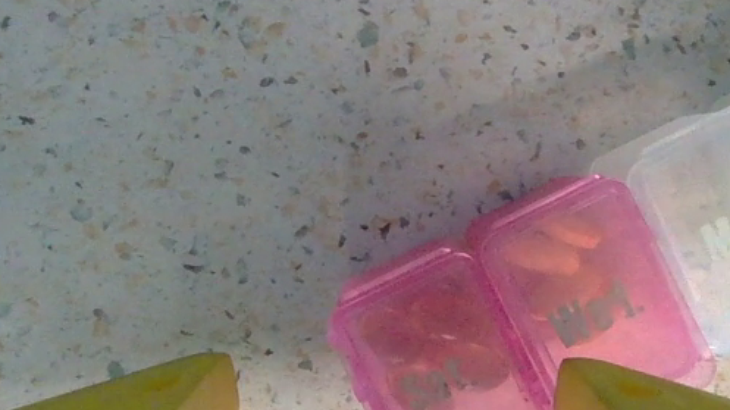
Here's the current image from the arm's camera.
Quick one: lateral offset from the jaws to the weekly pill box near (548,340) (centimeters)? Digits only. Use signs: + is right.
2.6
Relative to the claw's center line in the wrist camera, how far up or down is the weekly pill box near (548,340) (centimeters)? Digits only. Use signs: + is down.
-0.4
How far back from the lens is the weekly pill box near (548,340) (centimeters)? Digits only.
9.7
